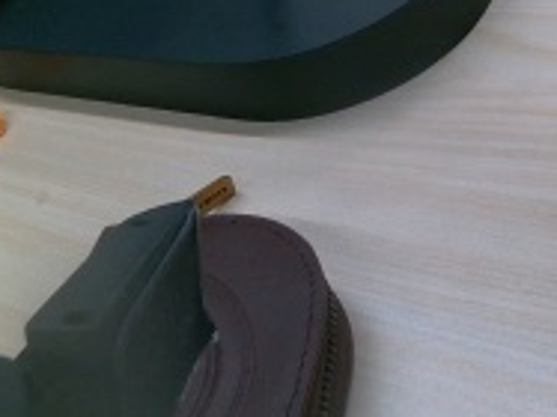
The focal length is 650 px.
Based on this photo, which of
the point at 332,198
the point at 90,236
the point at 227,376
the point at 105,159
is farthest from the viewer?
the point at 105,159

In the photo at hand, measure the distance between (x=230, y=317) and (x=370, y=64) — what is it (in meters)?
0.102

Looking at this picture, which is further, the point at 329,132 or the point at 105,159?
the point at 105,159

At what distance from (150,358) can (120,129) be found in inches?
8.16

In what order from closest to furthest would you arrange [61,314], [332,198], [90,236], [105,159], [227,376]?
[61,314], [227,376], [332,198], [90,236], [105,159]

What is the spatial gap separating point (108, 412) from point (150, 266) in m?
0.019

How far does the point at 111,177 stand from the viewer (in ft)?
0.848

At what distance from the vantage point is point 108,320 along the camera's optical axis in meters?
0.071

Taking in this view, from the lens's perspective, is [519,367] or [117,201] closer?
[519,367]

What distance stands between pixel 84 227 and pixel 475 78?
150 millimetres

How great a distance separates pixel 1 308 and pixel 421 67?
170 millimetres

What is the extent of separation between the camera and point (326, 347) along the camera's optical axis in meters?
0.154

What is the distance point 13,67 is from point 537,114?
0.229m

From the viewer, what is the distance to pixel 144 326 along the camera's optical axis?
78 millimetres

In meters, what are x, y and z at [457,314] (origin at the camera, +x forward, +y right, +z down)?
(0.170, 0.048, 0.028)

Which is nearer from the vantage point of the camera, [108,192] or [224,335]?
[224,335]

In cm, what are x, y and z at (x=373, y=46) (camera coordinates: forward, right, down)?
(21.3, 3.2, -5.4)

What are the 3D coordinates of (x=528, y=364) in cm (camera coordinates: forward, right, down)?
(15.5, 6.2, 3.9)

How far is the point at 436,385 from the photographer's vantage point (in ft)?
0.529

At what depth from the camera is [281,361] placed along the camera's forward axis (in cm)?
15.2

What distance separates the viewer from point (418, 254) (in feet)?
0.607

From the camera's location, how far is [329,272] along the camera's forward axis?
0.194 m

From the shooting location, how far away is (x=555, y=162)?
7.27 inches
